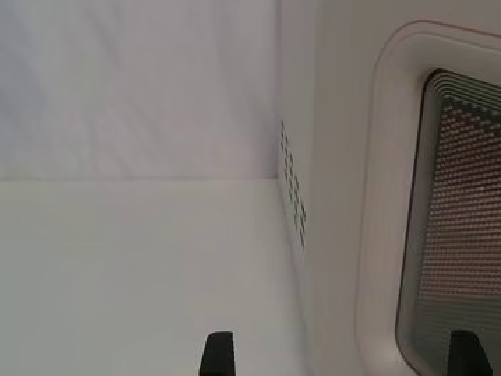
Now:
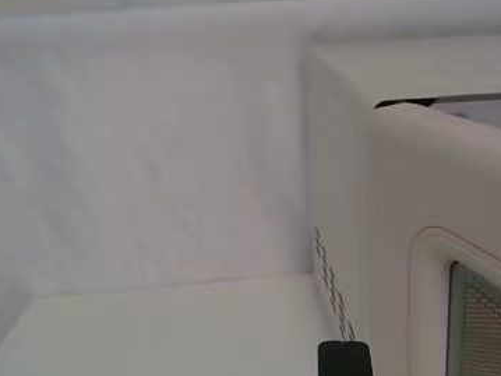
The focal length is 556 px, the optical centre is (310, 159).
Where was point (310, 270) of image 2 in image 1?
[275, 174]
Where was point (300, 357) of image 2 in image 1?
[252, 254]
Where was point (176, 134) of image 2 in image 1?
[137, 9]
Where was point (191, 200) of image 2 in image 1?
[150, 86]
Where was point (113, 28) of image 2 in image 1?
out of view
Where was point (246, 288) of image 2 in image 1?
[204, 188]
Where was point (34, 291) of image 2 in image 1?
out of view
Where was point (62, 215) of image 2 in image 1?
[6, 91]
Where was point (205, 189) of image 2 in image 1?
[166, 75]
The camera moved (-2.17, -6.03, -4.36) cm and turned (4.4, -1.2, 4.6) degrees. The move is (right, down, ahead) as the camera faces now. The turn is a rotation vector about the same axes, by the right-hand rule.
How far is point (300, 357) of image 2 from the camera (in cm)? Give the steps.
Same point in image 1: (252, 254)
Lens distortion: small
With the camera's turn undone = (252, 254) rotated by (-4.4, 1.2, -4.6) degrees = (273, 302)
Disparity in y = 302 - 357 = -55 px
Pixels from centre = 302 - 159 = 143 px
Depth = (focal length × move down - pixels from centre × move ahead) / disparity = (556 × (-6.03) - 143 × (-4.36)) / (-55) = (-3352.68 - (-623.48)) / (-55) = -2729.2 / (-55) = 49.6 cm
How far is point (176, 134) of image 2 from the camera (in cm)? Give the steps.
Same point in image 1: (137, 9)
Lens distortion: small
With the camera's turn undone = (137, 9) rotated by (-4.4, 1.2, -4.6) degrees = (143, 68)
Disparity in y = 68 - 134 = -66 px
Pixels from centre = 68 - 159 = -91 px
Depth = (focal length × move down - pixels from centre × move ahead) / disparity = (556 × (-6.03) - (-91) × (-4.36)) / (-66) = (-3352.68 - 396.76) / (-66) = -3749.44 / (-66) = 56.8 cm
